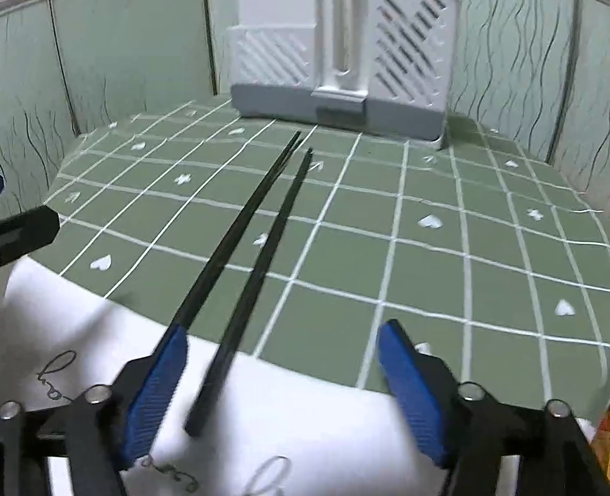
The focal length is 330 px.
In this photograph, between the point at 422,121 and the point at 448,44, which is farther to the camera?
the point at 422,121

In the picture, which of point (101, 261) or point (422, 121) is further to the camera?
point (422, 121)

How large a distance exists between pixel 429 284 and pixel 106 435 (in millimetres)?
166

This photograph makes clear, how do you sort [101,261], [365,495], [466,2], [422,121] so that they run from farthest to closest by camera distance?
[466,2], [422,121], [101,261], [365,495]

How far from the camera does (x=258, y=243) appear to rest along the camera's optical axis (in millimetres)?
197

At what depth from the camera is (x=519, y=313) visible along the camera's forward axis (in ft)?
0.517

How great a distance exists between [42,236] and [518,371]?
9.19 inches

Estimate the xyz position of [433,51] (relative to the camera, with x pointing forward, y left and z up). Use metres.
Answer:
(0.246, -0.119, 0.177)

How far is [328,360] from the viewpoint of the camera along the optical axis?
0.144 metres

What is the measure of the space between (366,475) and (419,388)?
0.050 metres

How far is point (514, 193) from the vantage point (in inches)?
9.89

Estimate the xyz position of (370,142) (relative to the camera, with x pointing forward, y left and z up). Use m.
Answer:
(0.306, -0.065, 0.101)

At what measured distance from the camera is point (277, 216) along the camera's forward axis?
0.214 metres

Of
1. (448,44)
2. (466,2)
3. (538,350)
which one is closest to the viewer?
(538,350)

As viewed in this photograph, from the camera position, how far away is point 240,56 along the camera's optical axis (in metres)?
0.320

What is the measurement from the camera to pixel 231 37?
30.7 centimetres

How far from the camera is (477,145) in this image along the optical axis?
0.328 metres

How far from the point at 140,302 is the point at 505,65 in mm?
660

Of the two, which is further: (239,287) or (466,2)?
(466,2)

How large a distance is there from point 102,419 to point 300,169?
0.753 feet

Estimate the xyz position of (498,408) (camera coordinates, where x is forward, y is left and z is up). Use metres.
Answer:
(0.070, -0.053, -0.043)

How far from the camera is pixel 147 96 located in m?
0.733

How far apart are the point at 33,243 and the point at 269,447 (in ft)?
0.429
